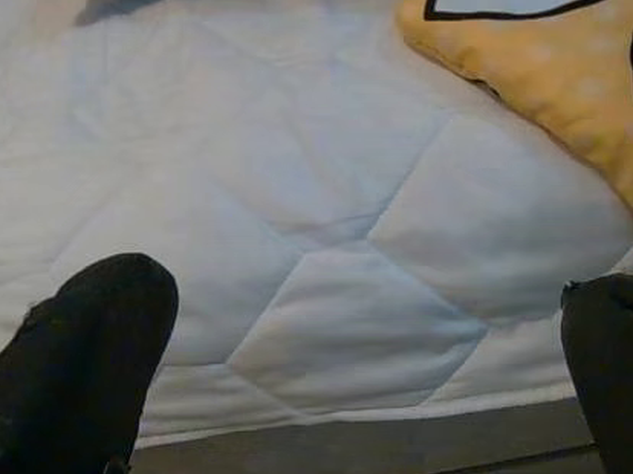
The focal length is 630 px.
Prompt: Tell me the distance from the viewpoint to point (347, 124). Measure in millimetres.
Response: 367mm

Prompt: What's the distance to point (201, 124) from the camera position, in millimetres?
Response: 397mm

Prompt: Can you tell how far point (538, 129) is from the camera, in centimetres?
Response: 33.0cm

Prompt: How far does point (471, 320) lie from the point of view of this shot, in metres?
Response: 0.350m

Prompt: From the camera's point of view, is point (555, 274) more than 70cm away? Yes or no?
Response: No

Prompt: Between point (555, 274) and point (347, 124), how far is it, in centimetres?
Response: 14.4cm

